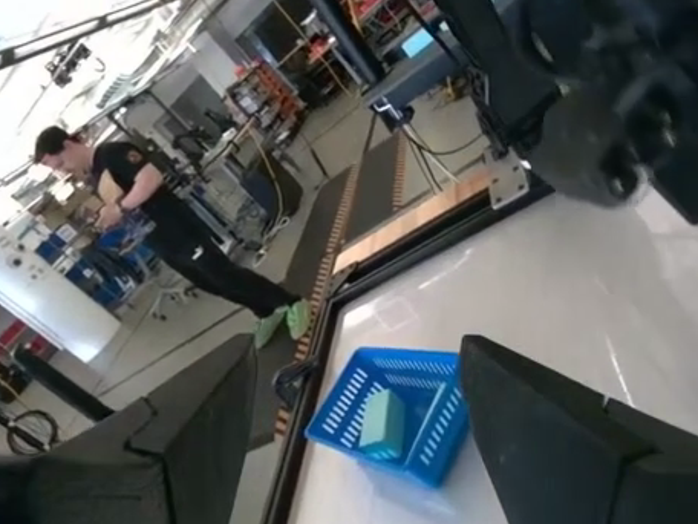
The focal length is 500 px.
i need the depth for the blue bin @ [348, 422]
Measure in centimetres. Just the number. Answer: 53
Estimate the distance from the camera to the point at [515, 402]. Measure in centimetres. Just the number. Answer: 8
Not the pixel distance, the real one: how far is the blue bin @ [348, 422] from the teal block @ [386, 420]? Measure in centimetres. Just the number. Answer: 6
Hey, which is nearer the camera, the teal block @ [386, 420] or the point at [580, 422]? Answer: point at [580, 422]
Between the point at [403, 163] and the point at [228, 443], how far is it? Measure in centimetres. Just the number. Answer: 358
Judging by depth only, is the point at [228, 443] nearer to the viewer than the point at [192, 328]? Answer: Yes
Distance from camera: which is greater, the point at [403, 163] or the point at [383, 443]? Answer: point at [403, 163]
